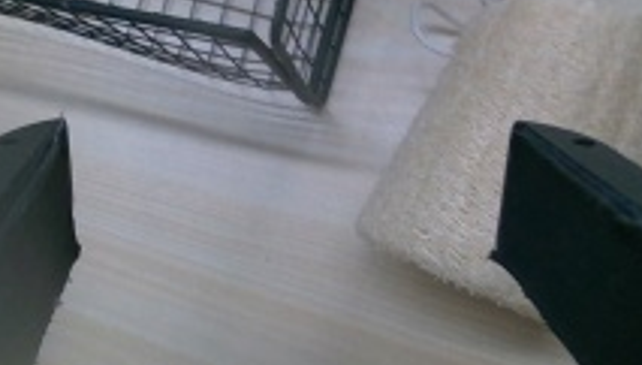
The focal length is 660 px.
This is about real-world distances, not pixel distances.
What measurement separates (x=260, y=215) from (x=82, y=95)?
9.0 centimetres

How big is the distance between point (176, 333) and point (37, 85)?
4.63 inches

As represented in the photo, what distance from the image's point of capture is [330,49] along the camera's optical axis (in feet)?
0.78

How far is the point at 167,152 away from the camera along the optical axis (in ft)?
0.80

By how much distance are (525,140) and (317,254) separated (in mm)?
141

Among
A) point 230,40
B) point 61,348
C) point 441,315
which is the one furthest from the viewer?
point 61,348

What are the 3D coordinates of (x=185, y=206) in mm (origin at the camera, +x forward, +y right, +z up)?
(240, -51, -9)

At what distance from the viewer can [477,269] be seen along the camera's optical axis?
15.8cm

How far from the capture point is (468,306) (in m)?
0.22

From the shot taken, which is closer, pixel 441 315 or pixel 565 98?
pixel 565 98

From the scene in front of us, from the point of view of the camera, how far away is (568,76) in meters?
0.17

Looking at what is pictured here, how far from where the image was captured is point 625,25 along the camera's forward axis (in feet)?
0.55

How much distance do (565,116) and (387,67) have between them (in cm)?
8.2

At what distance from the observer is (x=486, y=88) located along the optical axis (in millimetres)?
170

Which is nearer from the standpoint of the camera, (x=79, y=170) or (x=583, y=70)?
(x=583, y=70)

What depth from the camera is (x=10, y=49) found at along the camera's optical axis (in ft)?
0.87

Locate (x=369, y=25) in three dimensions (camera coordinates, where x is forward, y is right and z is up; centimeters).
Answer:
(23.7, 1.7, 5.7)

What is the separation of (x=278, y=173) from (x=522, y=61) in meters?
0.10

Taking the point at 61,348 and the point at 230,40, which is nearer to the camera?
the point at 230,40

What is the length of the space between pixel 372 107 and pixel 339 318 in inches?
2.87

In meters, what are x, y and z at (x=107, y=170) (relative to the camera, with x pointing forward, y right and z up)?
(0.248, -0.084, 0.004)

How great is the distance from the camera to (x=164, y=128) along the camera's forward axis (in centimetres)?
24.6

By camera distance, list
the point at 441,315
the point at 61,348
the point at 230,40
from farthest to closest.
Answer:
the point at 61,348 > the point at 441,315 > the point at 230,40
